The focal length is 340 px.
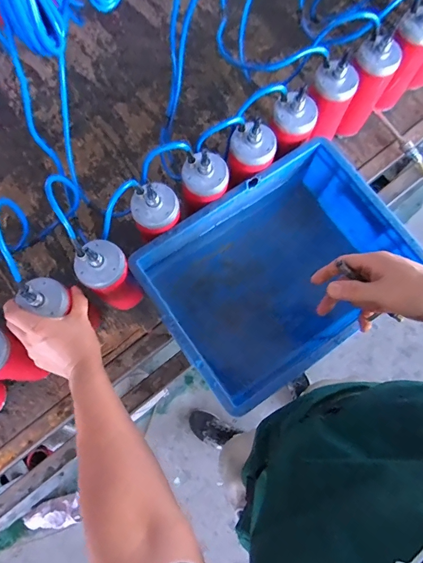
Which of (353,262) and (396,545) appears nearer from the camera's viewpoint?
(396,545)

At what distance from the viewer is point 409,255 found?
22.91 inches

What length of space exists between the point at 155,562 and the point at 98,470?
0.348 ft

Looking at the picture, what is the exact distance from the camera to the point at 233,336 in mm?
630

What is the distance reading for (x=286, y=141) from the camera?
2.012 ft

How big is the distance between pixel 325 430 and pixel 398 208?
1.46 meters

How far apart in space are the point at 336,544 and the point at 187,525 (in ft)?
0.55

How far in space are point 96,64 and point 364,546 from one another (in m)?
0.97

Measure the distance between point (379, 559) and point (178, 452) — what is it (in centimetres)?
125.9

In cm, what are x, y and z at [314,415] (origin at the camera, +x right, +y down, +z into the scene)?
(13.4, 17.5, 44.0)

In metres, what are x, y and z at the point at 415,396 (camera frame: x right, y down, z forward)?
(0.211, 0.120, 0.355)

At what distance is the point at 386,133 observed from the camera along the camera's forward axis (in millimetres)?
774

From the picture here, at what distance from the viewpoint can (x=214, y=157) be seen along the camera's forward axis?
56.1 centimetres

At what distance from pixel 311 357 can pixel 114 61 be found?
79.4 cm

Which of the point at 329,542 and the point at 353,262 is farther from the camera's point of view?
the point at 353,262

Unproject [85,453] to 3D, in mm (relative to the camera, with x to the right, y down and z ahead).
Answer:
(-141, 192, 365)

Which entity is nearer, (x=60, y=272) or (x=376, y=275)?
(x=376, y=275)

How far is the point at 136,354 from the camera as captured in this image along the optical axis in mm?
654

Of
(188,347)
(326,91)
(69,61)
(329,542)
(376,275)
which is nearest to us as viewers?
(329,542)

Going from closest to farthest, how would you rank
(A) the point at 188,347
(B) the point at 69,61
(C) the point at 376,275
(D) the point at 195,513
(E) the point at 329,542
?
(E) the point at 329,542 → (C) the point at 376,275 → (A) the point at 188,347 → (B) the point at 69,61 → (D) the point at 195,513

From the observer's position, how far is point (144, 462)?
1.215 ft

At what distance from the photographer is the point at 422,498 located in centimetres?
20.9

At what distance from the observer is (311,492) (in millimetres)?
283
